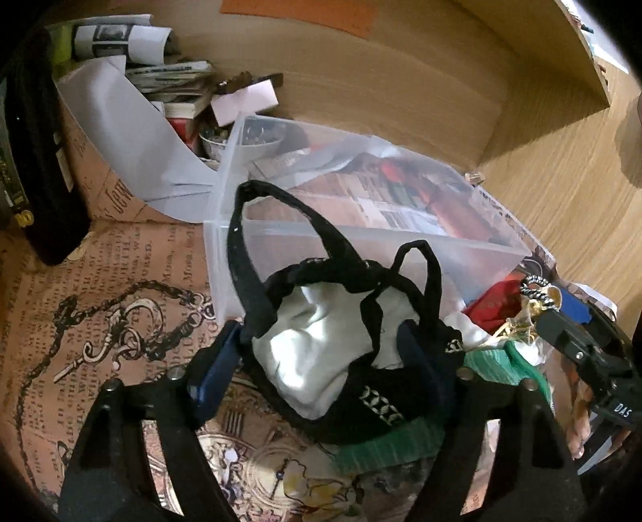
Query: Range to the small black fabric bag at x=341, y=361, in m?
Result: Approximately 0.095 metres
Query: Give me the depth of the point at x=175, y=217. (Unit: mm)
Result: Approximately 177 millimetres
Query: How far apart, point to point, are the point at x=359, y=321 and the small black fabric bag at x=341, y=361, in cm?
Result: Approximately 1.9 centimetres
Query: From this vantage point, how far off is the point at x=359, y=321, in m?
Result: Approximately 0.101 metres
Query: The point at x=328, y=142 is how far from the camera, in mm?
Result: Approximately 225 millimetres
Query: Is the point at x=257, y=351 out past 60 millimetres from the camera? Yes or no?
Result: Yes
